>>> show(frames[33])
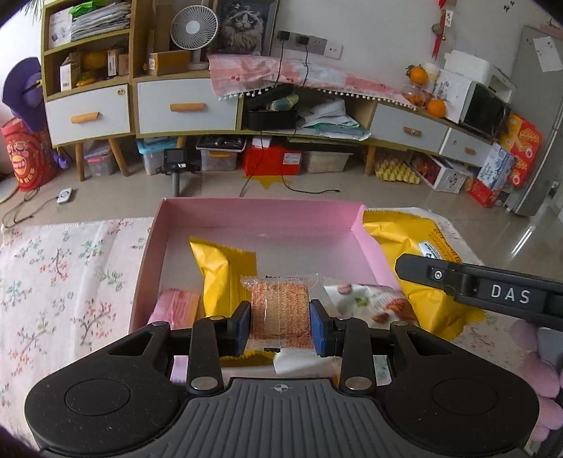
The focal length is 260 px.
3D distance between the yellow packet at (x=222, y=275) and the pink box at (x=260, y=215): 13 centimeters
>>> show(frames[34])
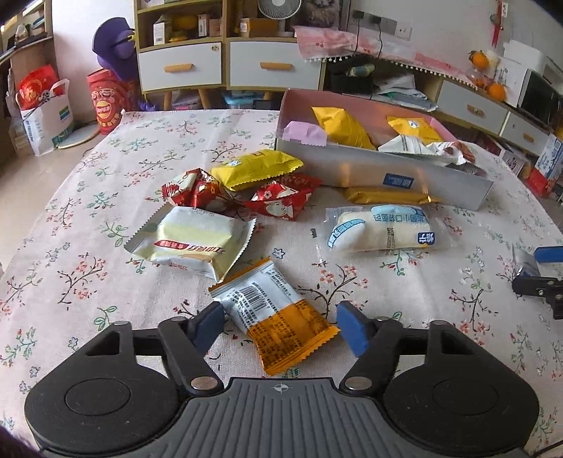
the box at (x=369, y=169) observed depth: 23 centimeters
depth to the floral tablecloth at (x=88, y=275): 17 centimeters
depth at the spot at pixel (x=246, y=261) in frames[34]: 19 centimeters
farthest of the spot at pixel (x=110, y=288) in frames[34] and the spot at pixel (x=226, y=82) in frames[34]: The spot at pixel (x=226, y=82) in frames[34]
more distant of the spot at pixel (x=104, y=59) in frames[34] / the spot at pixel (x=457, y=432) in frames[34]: The spot at pixel (x=104, y=59) in frames[34]
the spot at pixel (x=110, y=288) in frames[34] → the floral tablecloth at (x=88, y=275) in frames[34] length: 3 centimeters
